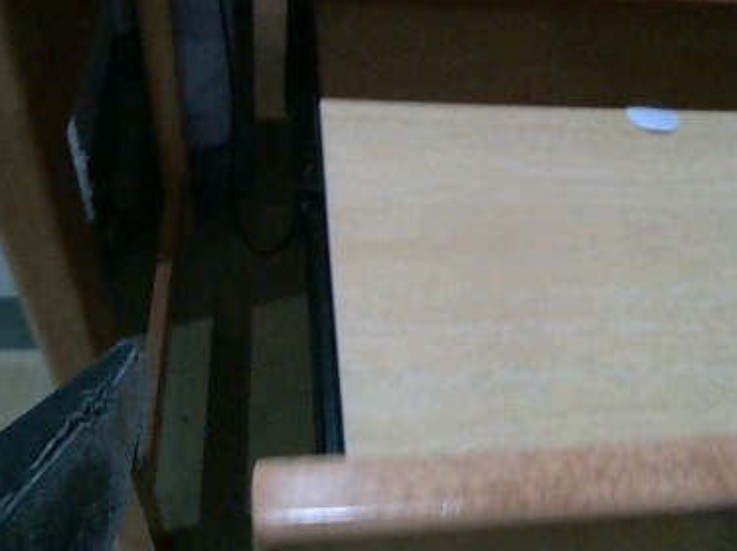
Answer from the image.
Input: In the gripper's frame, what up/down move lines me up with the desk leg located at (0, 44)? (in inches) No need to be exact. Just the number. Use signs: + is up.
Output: -1
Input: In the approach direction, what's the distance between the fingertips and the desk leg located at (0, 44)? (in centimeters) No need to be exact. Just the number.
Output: 22
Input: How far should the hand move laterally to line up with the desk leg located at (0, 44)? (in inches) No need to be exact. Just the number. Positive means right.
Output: -6
